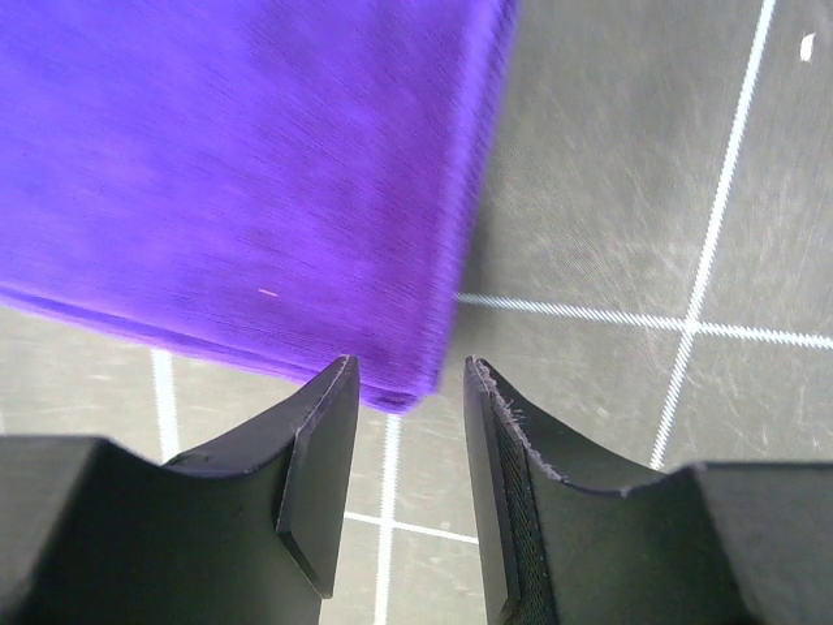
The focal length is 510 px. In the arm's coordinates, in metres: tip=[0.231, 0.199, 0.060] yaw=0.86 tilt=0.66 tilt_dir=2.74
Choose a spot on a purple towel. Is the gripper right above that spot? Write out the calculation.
Purple towel: at (241, 179)
Where the gripper would land: (435, 334)
Offset right in the picture ≈ -0.072 m
Offset up in the picture ≈ 0.055 m
Picture right, in the arm's axes = (cos(yaw), sin(yaw)) = (cos(0.86), sin(0.86)) = (0.652, 0.758)
Picture up, in the arm's axes = (-sin(yaw), cos(yaw)) = (-0.758, 0.652)
Move = offset right × picture right + offset up × picture up = -0.072 × (0.652, 0.758) + 0.055 × (-0.758, 0.652) = (-0.089, -0.019) m
Goal = tip + move = (0.231, 0.199) + (-0.089, -0.019) = (0.142, 0.180) m
Distance to move = √((-0.089)² + (-0.019)²) = 0.091 m
Lined up (within 0.02 m)? 0.091 ≥ 0.02, so no
